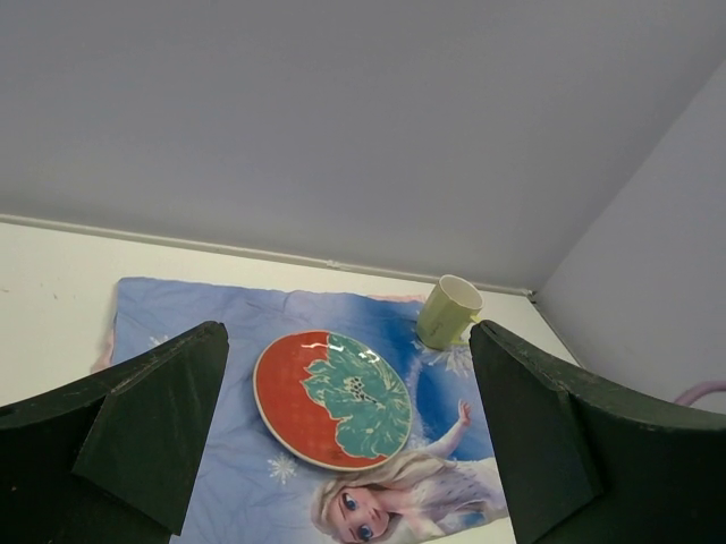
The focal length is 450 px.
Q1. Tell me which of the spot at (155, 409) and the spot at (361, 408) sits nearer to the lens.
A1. spot at (155, 409)

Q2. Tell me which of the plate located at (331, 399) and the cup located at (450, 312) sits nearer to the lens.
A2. plate

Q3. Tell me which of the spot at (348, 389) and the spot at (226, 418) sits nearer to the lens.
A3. spot at (226, 418)

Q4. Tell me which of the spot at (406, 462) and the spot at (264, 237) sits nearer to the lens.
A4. spot at (406, 462)

